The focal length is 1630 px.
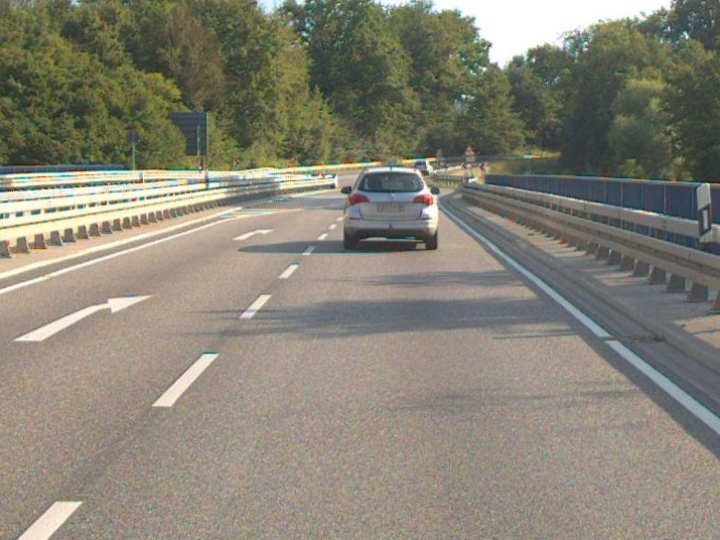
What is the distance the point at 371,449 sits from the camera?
29.1ft

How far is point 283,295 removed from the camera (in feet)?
59.0

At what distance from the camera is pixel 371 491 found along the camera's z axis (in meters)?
7.74

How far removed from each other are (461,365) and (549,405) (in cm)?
199

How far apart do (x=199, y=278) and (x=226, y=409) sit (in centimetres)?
1006

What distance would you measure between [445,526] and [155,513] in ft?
4.19

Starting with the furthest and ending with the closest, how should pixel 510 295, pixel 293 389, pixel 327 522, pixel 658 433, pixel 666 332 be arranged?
pixel 510 295, pixel 666 332, pixel 293 389, pixel 658 433, pixel 327 522

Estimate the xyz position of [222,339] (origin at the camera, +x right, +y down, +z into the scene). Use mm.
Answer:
(-1176, 558, 14054)

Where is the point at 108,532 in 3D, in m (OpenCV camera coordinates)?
(-1.03, 1.03, 6.81)

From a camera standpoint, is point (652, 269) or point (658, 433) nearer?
point (658, 433)

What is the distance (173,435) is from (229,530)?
228cm

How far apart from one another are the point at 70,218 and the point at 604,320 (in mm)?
17489

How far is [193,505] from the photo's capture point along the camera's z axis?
24.4 feet

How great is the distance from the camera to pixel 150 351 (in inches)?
520

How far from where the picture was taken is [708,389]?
1119 cm

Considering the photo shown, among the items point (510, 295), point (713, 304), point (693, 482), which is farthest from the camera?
point (510, 295)

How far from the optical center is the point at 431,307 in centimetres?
1689

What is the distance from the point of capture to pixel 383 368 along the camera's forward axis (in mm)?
12129

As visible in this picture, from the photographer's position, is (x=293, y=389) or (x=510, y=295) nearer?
(x=293, y=389)

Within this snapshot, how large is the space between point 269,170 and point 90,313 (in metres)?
63.0

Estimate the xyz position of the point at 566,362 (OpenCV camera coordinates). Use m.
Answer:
(1.59, 0.68, 12.53)

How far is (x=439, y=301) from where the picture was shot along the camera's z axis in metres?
17.6

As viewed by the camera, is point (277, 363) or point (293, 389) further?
point (277, 363)
